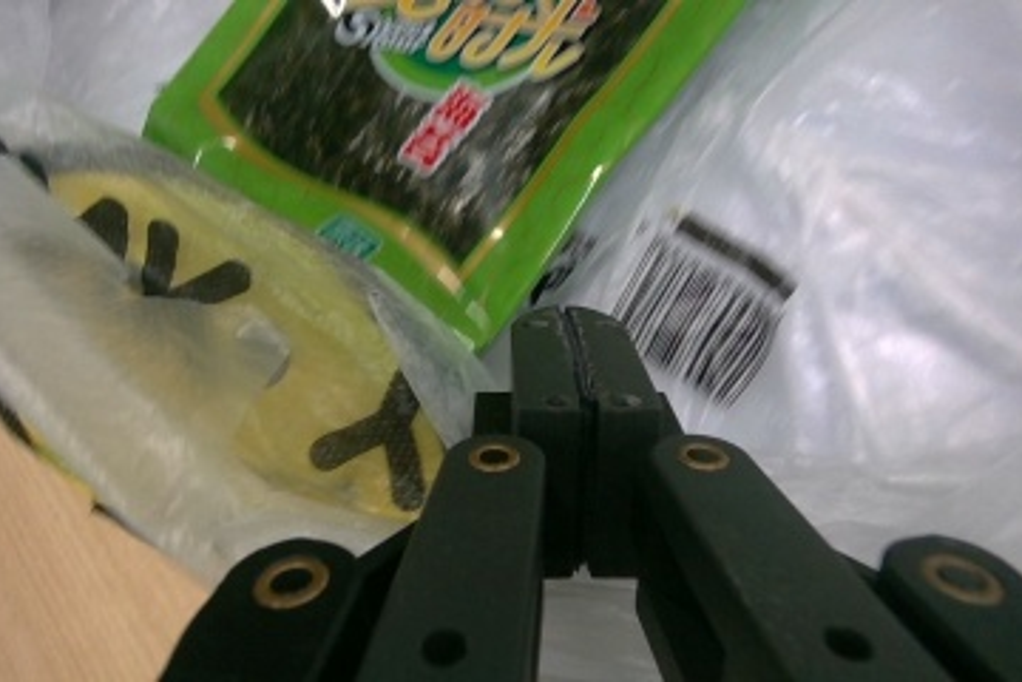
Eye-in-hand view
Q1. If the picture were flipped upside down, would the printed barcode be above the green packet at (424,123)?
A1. yes

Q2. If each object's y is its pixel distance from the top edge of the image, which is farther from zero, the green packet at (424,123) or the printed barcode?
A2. the printed barcode

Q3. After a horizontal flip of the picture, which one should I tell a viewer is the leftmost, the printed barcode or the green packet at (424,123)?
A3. the printed barcode

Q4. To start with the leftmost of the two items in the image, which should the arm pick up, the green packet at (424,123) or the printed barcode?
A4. the green packet

